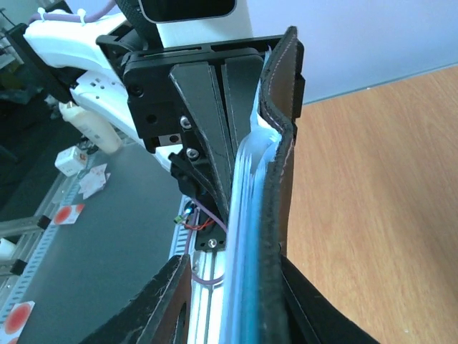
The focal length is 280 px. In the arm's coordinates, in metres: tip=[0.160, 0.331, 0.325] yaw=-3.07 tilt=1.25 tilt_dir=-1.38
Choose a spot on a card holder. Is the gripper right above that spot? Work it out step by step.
Card holder: at (275, 179)
Where the gripper would land: below the picture
Error right in the picture ≈ 0.023 m
Error up in the picture ≈ 0.012 m
Picture right, in the arm's axes = (cos(yaw), sin(yaw)) = (cos(-3.07), sin(-3.07)) = (-0.997, -0.072)
Picture up, in the arm's axes = (-sin(yaw), cos(yaw)) = (0.072, -0.997)
Move = error right · picture right + error up · picture up = 0.023 · (-0.997, -0.072) + 0.012 · (0.072, -0.997) = (-0.022, -0.014) m
Target = tip + move = (0.160, 0.331) + (-0.022, -0.014) = (0.138, 0.317) m
Distance to move = √((-0.022)² + (-0.014)²) = 0.026 m
Lined up (within 0.02 m)? 0.026 ≥ 0.02, so no
